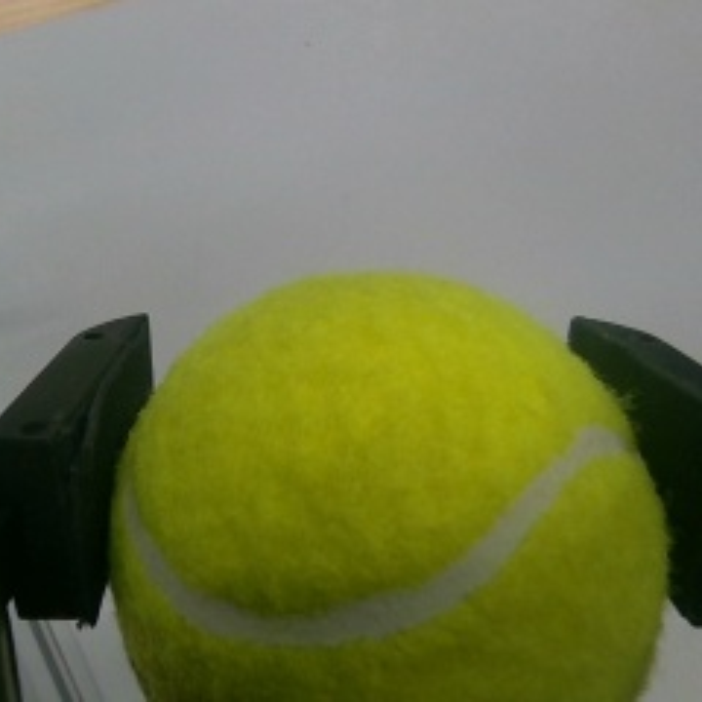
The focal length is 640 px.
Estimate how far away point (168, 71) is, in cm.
28.0
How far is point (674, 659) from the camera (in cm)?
24.4
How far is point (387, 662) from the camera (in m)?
0.06
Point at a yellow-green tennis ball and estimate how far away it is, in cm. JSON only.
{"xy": [390, 536], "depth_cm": 6.0}
